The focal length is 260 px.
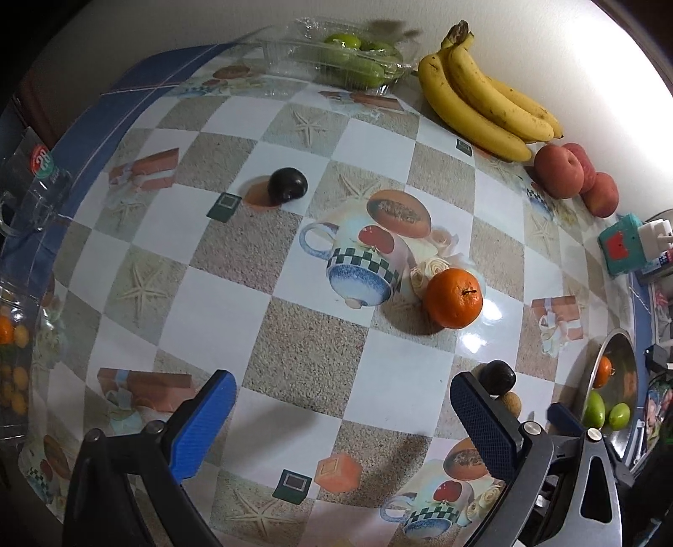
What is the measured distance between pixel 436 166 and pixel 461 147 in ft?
0.183

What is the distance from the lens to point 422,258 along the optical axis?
0.184m

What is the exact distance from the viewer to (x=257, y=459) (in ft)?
0.442

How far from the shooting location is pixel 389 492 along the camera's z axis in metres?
0.139

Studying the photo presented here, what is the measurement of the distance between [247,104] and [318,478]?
32.8cm

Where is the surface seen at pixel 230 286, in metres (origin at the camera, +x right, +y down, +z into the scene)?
(-0.073, -0.007, 0.160)

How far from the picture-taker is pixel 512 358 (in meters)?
0.176

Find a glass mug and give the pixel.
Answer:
(25, 189)

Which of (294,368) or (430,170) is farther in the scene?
(430,170)

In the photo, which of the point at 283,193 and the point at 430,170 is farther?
the point at 430,170

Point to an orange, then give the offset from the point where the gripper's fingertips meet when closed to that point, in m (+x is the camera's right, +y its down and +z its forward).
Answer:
(453, 298), offset (0.068, -0.034, 0.015)

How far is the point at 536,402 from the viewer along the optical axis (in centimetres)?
16.9

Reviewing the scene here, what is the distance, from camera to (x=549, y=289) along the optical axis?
197 mm

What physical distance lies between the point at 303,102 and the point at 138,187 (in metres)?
0.181

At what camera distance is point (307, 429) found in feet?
0.476

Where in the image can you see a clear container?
[13, 358]

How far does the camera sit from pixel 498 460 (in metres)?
0.062

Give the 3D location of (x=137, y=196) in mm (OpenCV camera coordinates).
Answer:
(-181, -89, 164)

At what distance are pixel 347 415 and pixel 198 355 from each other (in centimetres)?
10.3
